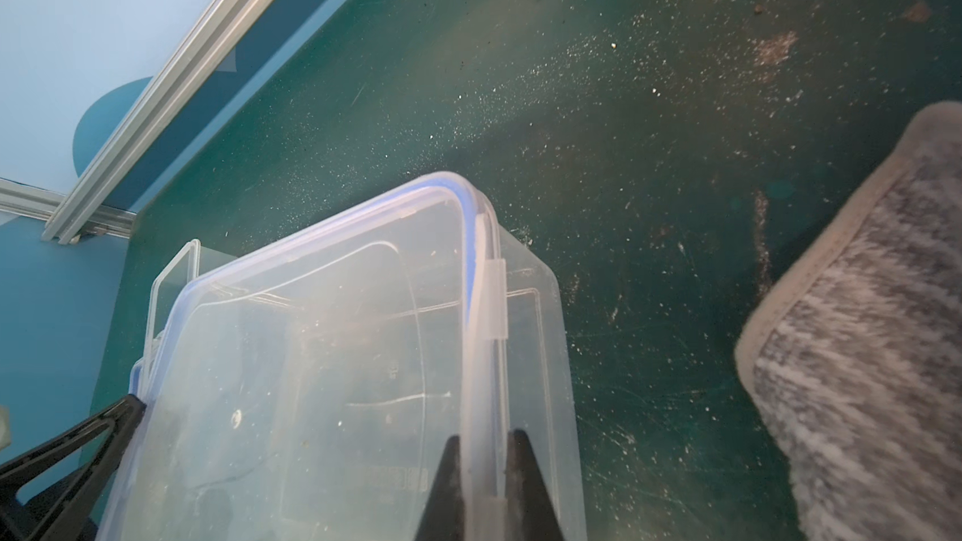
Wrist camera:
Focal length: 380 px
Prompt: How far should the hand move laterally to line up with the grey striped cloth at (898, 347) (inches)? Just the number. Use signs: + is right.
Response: 4.5

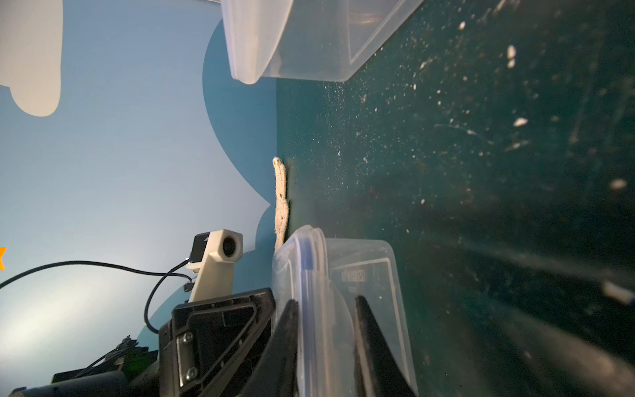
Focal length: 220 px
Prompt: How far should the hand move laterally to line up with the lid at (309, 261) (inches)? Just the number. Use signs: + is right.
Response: -0.2

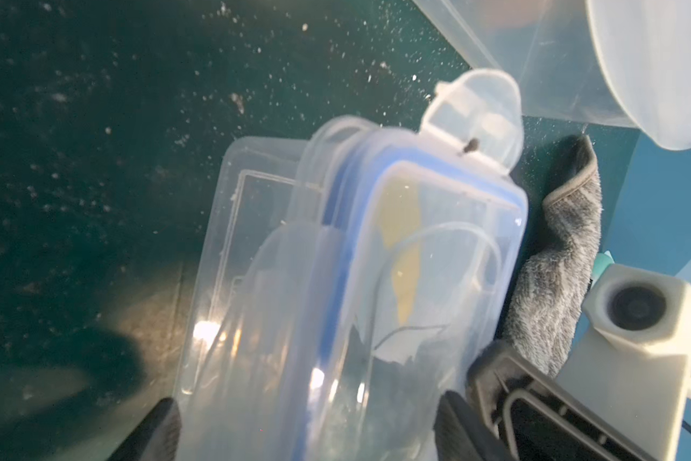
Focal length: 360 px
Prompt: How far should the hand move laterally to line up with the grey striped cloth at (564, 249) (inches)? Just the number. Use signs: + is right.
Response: 7.6

